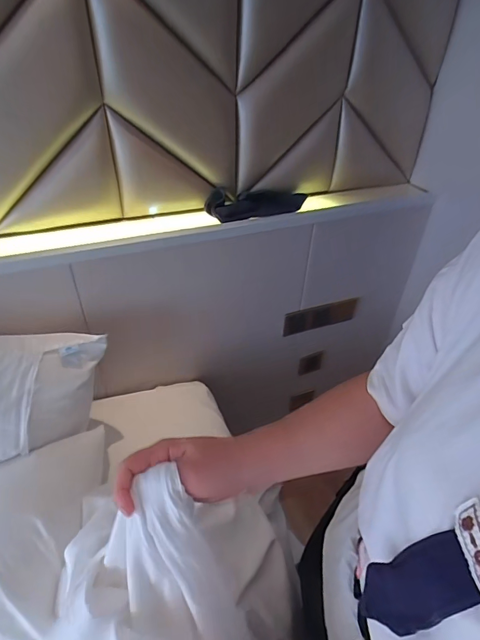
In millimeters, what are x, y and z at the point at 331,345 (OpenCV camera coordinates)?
(319, 90, 1349)

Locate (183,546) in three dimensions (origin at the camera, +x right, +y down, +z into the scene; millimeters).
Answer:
(-47, 190, 326)

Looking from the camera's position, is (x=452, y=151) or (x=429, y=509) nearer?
(x=429, y=509)

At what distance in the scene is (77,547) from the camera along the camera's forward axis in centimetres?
63.8

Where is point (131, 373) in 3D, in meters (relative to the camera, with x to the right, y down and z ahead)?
(-0.306, 0.150, 1.093)

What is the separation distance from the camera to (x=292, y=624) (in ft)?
1.885

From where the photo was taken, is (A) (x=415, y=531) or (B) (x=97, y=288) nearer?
(A) (x=415, y=531)

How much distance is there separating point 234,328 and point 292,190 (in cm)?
42.1

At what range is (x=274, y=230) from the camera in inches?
39.09

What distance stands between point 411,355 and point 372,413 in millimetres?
91

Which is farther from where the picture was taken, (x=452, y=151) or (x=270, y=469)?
(x=452, y=151)

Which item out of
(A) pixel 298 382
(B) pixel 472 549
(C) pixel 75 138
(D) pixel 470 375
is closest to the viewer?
(B) pixel 472 549

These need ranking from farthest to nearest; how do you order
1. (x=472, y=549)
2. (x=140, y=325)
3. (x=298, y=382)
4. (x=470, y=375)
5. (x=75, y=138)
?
(x=298, y=382)
(x=140, y=325)
(x=75, y=138)
(x=470, y=375)
(x=472, y=549)

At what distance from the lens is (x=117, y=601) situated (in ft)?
1.116

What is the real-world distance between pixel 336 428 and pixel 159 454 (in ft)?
0.603

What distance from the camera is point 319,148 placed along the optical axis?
1.023m

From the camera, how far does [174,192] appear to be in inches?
38.17

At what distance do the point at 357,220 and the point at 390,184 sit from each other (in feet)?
0.669

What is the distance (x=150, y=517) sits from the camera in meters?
0.314

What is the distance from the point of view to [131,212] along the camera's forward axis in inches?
37.46

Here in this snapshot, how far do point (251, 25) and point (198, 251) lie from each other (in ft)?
1.698

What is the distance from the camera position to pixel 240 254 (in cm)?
100.3

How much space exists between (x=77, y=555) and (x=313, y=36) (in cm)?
109.3
